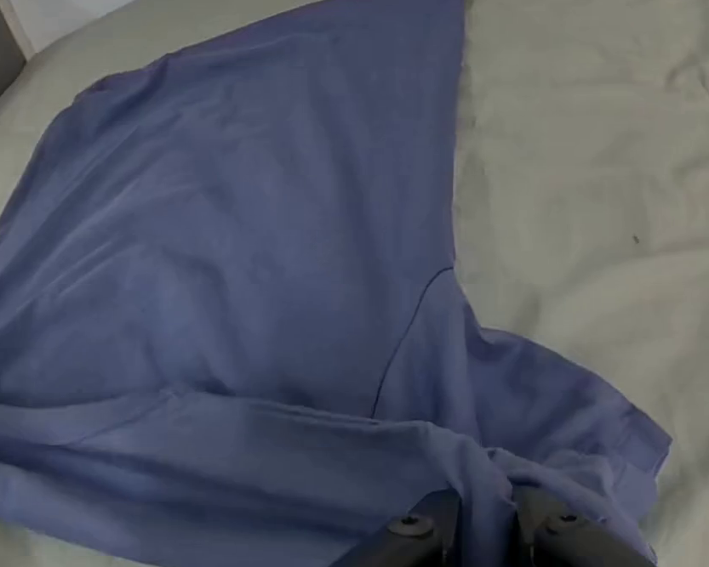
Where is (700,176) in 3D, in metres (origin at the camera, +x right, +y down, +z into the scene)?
(0.209, -0.069, 0.239)

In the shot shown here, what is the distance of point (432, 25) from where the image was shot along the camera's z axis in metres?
0.41

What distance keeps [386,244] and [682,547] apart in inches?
8.14

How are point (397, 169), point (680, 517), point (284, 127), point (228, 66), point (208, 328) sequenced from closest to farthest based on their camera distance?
point (680, 517), point (208, 328), point (397, 169), point (284, 127), point (228, 66)

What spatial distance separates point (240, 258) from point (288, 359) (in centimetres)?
8.3

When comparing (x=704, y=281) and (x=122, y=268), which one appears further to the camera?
(x=122, y=268)

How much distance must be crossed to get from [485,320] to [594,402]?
0.07 meters

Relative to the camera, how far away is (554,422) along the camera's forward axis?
0.551 feet

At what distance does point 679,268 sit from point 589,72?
0.21 metres

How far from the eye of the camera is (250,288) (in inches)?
10.75

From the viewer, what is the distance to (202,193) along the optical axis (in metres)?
0.34

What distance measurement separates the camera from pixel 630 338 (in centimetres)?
19.6

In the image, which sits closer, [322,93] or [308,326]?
[308,326]

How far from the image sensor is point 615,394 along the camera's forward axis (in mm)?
170

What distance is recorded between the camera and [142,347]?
0.872 feet

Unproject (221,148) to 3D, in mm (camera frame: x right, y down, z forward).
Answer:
(-108, -103, 368)

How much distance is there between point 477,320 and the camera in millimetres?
221

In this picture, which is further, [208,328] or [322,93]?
[322,93]

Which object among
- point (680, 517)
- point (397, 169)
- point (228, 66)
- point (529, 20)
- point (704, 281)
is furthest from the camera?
point (228, 66)

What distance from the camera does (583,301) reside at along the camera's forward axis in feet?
0.71

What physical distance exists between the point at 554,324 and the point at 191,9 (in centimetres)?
80.2

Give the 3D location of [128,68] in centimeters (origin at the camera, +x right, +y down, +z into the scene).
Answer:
(-34.0, -29.6, 61.9)

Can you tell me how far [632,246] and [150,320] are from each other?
0.28 m
